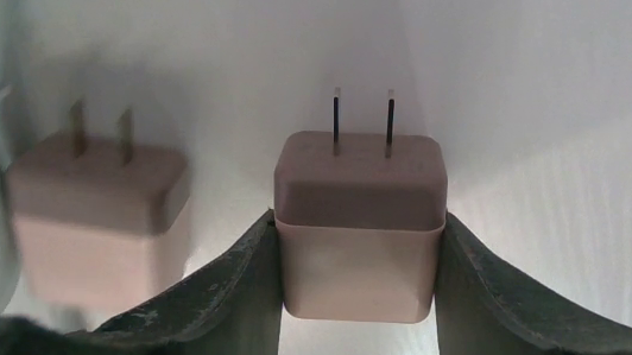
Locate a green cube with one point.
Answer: I can't find the green cube in this picture.
What does the spare plug @ [95, 215] measure across? Measure in cm.
Answer: about 5.2 cm
prongs visible?
Answer: yep
